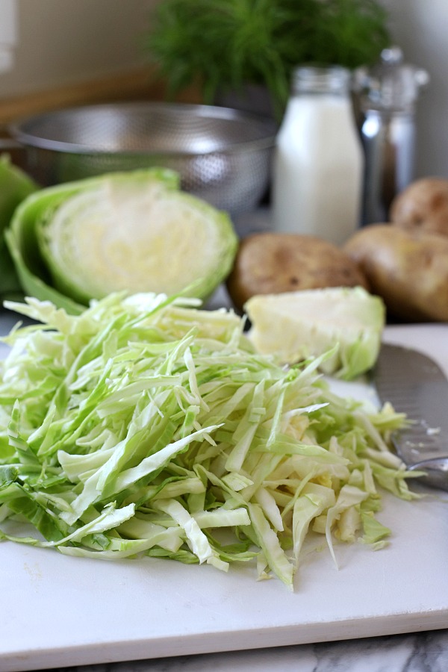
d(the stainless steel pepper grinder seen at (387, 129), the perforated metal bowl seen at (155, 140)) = 216 mm.
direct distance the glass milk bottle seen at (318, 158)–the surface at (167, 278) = 193 mm.
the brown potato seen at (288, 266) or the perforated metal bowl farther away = The perforated metal bowl.
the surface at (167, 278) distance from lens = 908 mm.
